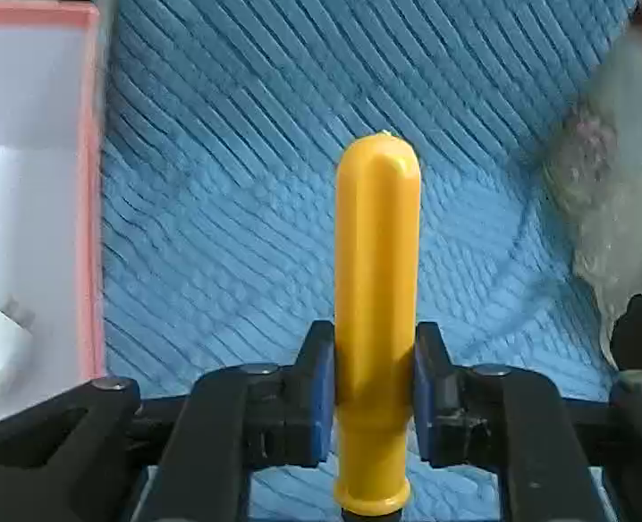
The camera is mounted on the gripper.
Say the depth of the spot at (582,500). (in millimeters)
about 66mm

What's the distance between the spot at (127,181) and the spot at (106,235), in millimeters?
about 46mm

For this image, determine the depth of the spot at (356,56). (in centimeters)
about 45.3cm

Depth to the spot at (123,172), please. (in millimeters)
about 447mm

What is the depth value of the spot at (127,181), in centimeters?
about 44.4cm

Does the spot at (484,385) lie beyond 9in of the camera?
nope

